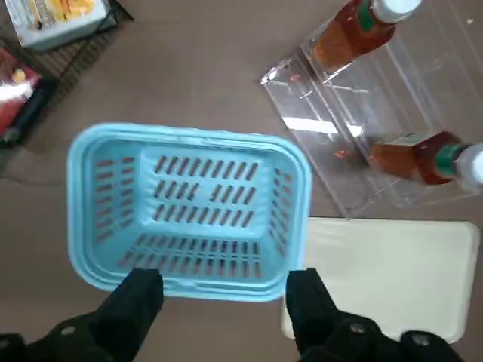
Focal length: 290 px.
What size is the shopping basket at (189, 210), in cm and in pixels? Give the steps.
True size ≈ 32.3 cm
Opposite edges: (67, 202), (306, 223)
Size in the image = √((306 - 67)² + (223 - 202)²) = 240 px
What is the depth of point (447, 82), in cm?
54.0
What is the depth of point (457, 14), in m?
0.522
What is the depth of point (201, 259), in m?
0.486
